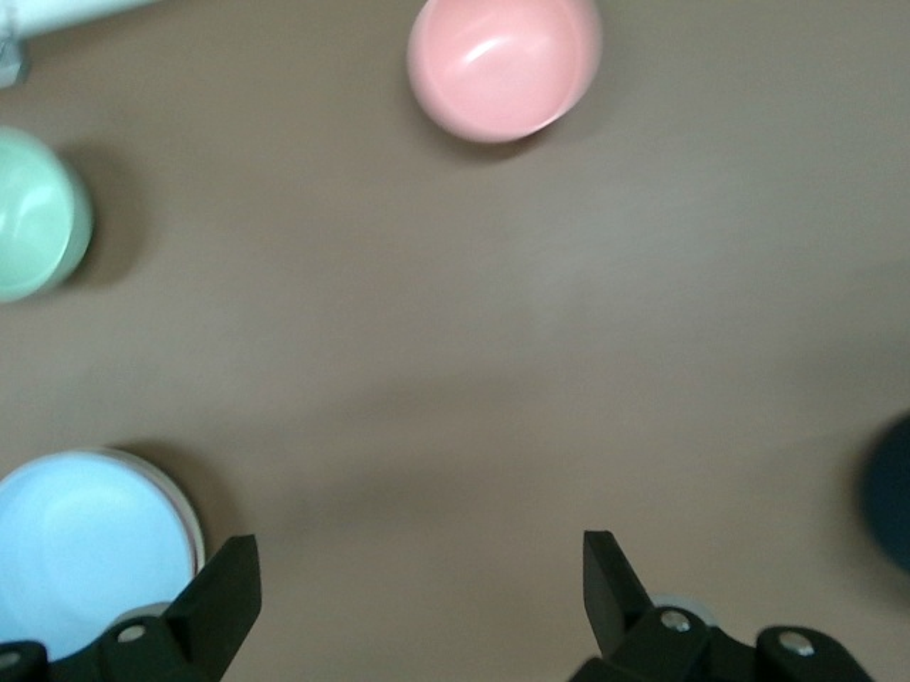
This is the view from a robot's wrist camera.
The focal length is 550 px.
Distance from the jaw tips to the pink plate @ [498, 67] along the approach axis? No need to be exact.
about 0.32 m
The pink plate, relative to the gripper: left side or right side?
right
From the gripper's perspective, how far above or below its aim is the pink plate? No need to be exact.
0.25 m up
